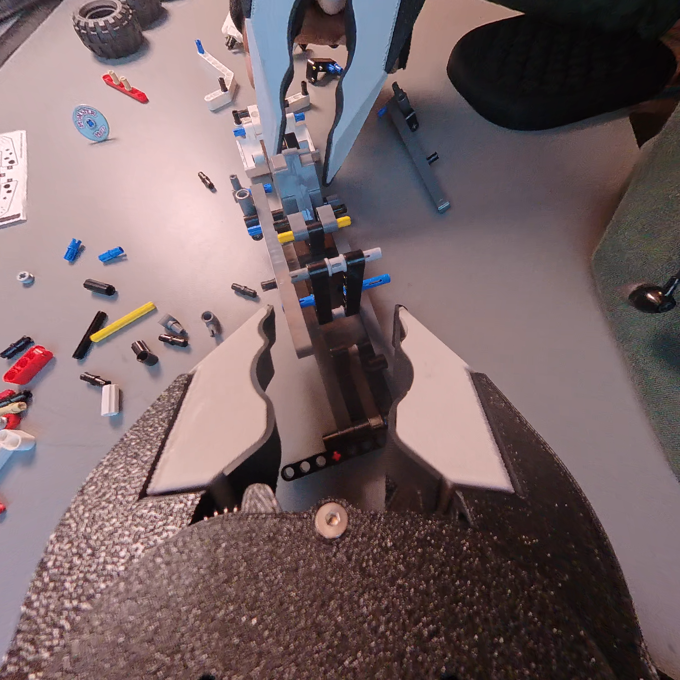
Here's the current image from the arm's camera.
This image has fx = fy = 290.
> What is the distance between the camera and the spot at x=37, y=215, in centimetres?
21.2 centimetres
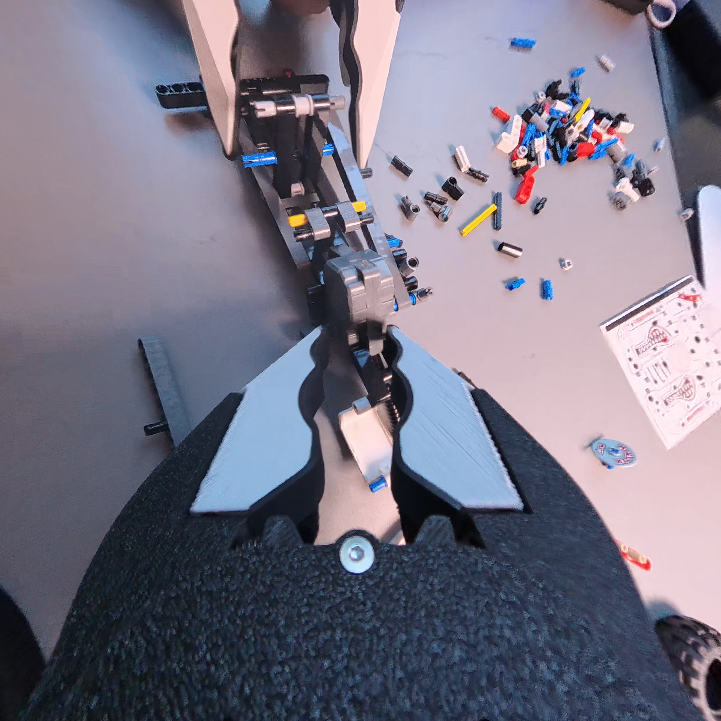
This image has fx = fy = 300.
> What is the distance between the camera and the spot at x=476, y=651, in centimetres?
4.1 centimetres
